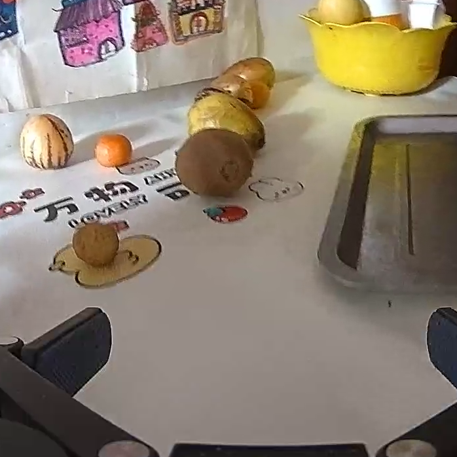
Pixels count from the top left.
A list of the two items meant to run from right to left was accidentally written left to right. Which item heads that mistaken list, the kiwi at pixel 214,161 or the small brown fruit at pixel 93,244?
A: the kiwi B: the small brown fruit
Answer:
B
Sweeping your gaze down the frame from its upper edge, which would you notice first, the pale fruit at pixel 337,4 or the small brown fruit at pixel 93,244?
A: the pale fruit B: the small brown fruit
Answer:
A
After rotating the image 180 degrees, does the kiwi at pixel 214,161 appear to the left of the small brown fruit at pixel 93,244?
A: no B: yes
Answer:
B
